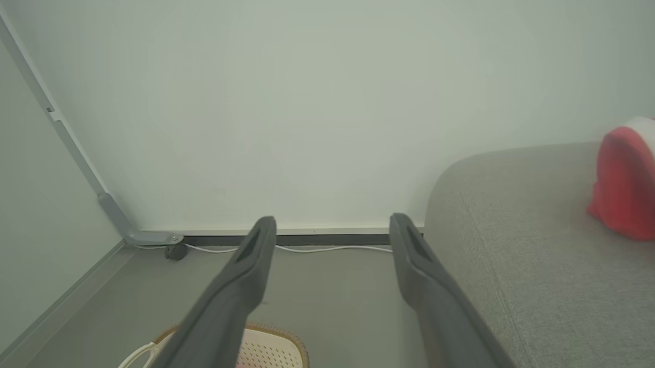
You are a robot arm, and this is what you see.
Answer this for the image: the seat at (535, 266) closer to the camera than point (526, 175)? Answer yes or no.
Yes.
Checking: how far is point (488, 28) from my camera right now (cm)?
48.7
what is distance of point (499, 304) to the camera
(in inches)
10.2
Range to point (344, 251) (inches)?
31.6
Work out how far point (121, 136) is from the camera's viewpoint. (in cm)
74.8
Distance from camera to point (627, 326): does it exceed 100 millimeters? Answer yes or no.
Yes.
